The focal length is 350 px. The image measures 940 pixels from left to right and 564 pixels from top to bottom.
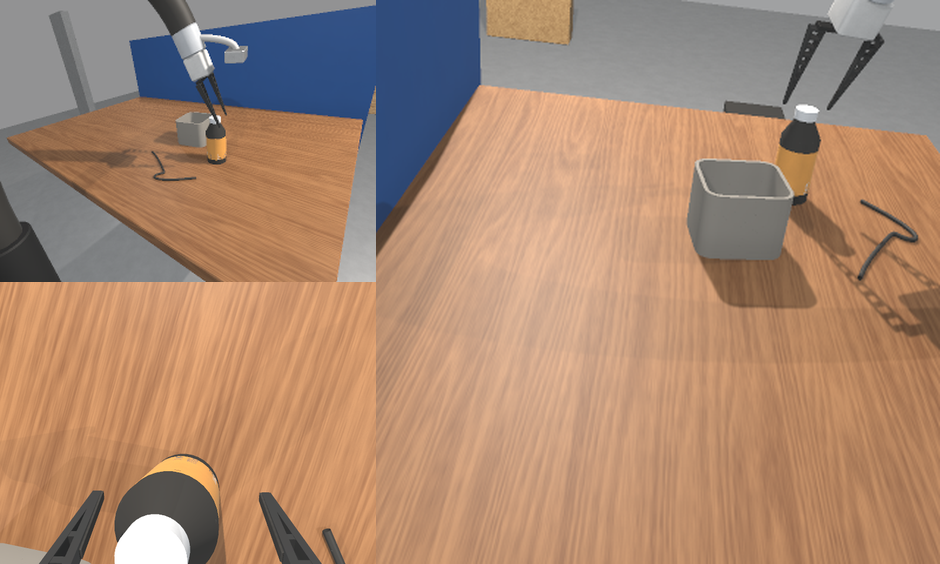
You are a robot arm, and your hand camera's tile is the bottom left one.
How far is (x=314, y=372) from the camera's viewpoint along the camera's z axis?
261 millimetres

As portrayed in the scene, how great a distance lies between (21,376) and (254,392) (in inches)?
7.28

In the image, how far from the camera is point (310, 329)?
0.26 m

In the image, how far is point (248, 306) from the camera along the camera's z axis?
0.26 meters

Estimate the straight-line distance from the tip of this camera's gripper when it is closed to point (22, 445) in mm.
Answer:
191

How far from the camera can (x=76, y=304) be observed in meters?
0.28

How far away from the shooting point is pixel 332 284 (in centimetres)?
25.7

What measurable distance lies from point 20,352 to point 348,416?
25.6cm

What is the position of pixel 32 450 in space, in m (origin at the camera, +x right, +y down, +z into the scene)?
(-0.126, 0.022, 0.283)

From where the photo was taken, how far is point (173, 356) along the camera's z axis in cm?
27.0

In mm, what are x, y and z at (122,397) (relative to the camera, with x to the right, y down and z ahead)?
(-51, -20, 274)

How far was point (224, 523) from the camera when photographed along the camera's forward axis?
0.27 metres

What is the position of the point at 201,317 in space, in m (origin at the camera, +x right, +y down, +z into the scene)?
(0.010, -0.079, 0.267)

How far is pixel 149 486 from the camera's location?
0.18m

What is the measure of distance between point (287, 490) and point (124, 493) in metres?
0.12

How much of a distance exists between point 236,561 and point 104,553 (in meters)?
0.10

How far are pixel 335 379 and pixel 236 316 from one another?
0.278 ft

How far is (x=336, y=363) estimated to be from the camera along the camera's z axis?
0.850ft
